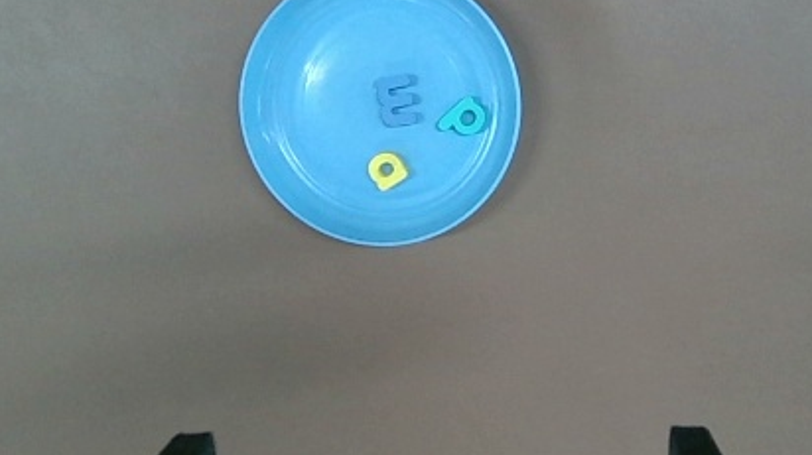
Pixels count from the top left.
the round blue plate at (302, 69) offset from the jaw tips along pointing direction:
16 inches.
